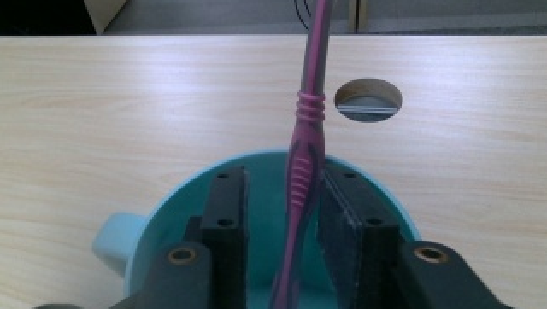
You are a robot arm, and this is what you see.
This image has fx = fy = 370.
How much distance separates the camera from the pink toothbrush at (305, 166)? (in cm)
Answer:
9.6 centimeters
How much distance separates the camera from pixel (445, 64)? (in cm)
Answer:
30.8 centimeters
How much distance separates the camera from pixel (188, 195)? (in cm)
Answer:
11.7 centimeters
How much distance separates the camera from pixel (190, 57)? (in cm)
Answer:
36.1 centimeters
